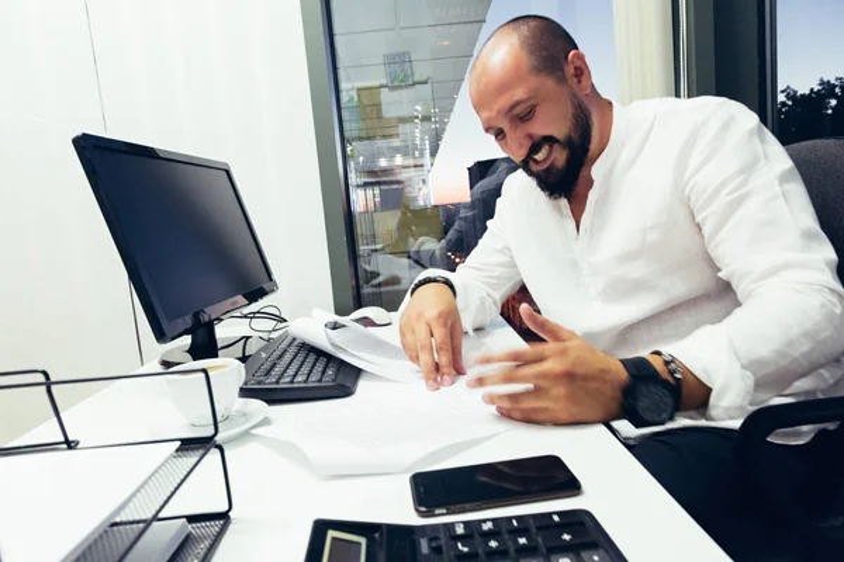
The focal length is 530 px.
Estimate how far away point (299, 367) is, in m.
0.875
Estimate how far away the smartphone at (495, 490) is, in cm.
49.6
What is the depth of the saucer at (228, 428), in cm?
69.7
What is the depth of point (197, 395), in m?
0.660
